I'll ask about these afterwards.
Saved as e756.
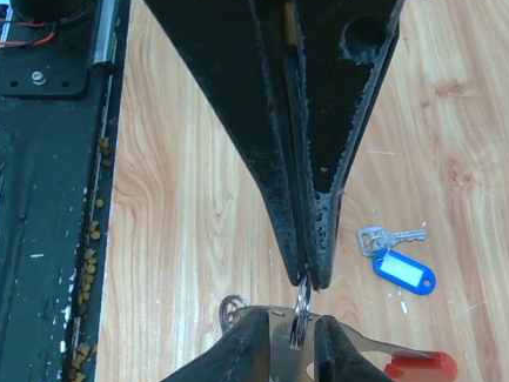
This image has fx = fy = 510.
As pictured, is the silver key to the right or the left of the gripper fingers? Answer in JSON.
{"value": "right"}

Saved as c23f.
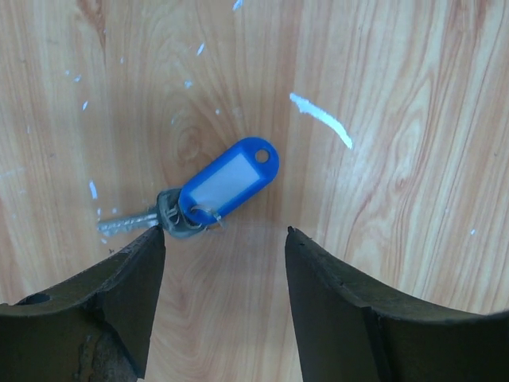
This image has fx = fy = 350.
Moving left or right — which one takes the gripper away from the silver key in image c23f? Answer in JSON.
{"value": "right"}

